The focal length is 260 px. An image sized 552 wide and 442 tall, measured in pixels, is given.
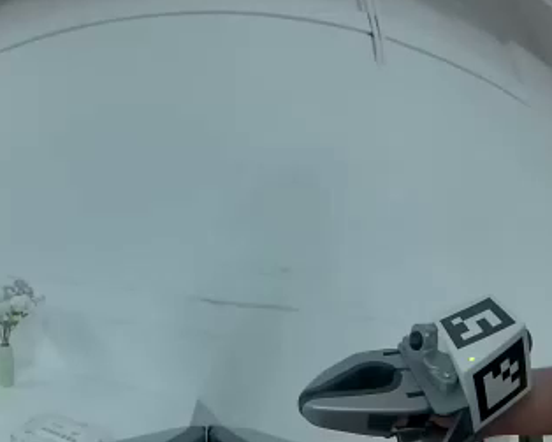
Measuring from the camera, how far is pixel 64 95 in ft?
2.80

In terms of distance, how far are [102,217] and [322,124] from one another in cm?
79.4

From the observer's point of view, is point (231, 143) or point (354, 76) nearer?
point (231, 143)

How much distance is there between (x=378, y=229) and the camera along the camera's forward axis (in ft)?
2.94

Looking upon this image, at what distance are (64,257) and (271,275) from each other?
704mm

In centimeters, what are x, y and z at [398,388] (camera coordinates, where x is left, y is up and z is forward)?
(-11.2, -13.3, 19.6)

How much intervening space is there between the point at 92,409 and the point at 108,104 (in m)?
1.02

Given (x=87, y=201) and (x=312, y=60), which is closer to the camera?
(x=87, y=201)

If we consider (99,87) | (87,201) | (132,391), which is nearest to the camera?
(132,391)

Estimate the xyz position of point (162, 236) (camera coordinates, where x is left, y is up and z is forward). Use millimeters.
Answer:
(348, -38, 781)

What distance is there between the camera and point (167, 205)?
31.75 inches

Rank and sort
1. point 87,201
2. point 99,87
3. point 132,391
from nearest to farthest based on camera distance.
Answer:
point 132,391, point 87,201, point 99,87

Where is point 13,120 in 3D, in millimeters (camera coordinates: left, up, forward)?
(1036, 516, 804)

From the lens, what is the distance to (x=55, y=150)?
0.80 metres

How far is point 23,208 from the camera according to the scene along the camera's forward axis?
28.72 inches

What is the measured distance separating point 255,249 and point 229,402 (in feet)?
1.63

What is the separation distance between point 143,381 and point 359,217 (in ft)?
2.90

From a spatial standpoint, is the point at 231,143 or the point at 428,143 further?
the point at 428,143

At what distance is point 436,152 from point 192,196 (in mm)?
893

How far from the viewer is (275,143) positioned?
90.3 cm

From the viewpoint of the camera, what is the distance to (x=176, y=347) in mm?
709

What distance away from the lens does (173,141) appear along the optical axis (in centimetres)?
85.7

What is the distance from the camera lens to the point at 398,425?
0.17 metres
